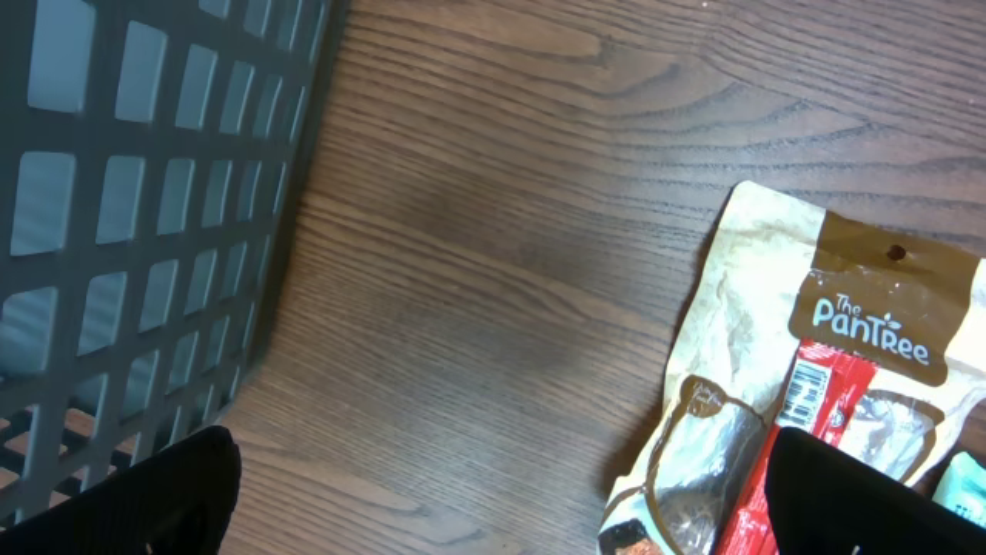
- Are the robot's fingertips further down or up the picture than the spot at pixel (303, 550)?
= up
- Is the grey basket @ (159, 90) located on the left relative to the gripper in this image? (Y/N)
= Y
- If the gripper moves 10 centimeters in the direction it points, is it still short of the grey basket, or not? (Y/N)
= N
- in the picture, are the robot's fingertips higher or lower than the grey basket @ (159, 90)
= lower
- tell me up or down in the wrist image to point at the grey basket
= up
